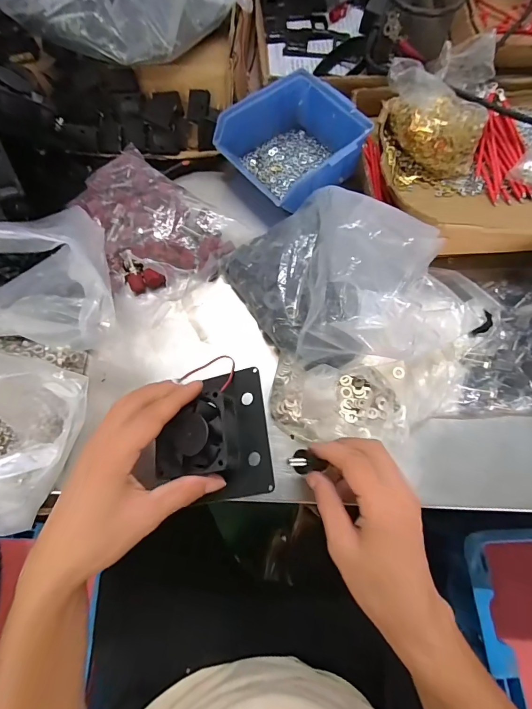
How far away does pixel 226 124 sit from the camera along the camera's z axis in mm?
409

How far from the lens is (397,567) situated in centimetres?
25.0

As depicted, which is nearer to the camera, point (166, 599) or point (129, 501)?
point (129, 501)

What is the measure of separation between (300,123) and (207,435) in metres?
0.406

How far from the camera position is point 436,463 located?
1.147 ft

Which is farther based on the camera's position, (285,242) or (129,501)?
(285,242)

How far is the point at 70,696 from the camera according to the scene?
0.895 ft

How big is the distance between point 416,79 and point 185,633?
0.813 metres

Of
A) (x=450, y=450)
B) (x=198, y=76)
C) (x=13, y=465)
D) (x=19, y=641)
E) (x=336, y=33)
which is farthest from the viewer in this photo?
(x=336, y=33)

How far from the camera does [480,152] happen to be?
431 millimetres

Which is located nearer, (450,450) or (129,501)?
(129,501)

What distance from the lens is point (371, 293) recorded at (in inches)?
8.83

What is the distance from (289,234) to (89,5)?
317 mm

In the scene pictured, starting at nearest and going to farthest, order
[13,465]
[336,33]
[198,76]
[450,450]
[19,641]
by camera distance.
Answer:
1. [19,641]
2. [13,465]
3. [450,450]
4. [198,76]
5. [336,33]

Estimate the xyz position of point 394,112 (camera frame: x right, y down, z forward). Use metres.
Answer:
(0.148, -0.279, 0.425)

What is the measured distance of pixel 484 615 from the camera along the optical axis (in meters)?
0.447

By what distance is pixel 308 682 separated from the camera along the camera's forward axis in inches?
15.57

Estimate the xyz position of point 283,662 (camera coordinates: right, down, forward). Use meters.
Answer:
(0.020, 0.354, 0.426)

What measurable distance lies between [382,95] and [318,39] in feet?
0.579

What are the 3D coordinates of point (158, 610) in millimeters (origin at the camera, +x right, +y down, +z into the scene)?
(-164, 391, 563)

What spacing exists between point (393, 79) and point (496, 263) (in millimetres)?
242

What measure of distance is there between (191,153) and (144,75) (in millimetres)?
99

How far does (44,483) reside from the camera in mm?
299
